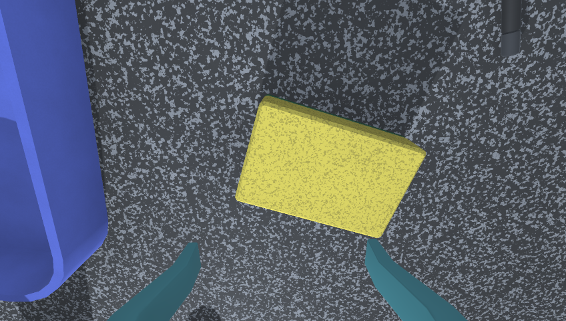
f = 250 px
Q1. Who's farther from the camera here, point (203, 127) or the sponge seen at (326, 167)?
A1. Point (203, 127), it's more distant.

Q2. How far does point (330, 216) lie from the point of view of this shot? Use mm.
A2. Depth: 173 mm.

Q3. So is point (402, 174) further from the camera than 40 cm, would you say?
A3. No.

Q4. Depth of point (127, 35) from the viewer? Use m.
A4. Estimated at 0.165 m.

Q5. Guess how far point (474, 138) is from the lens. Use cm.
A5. Looks like 18.7 cm.

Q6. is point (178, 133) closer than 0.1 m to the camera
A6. No.

